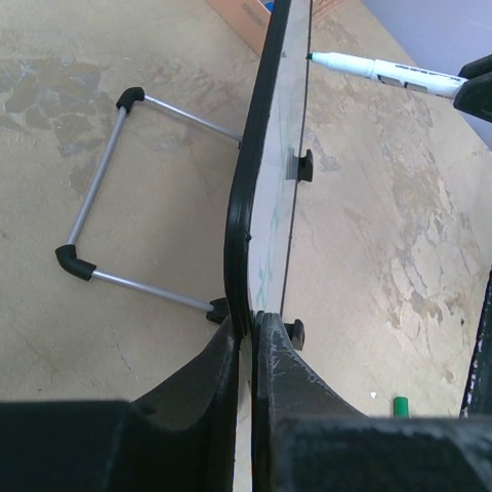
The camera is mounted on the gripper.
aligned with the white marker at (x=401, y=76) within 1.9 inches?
no
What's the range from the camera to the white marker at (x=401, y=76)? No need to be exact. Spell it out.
eight inches
